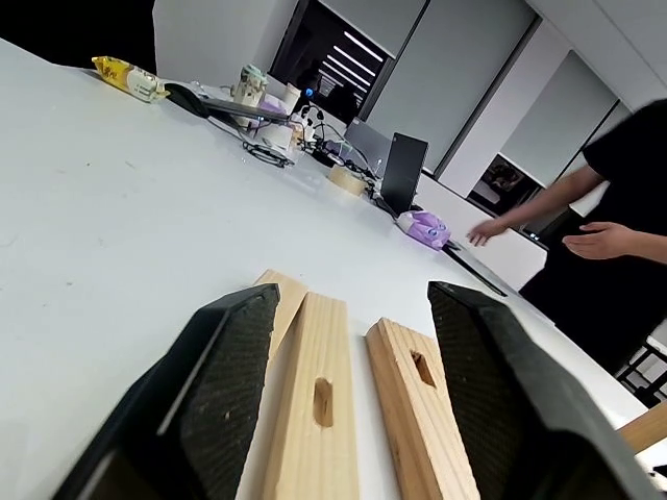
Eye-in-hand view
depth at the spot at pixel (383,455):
17.3 centimeters
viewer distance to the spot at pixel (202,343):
6.3 centimeters
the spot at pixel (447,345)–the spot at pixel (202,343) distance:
6.2 centimeters
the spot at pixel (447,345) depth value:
8.7 centimeters
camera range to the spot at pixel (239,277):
24.5 centimeters
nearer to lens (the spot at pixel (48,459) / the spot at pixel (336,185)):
the spot at pixel (48,459)
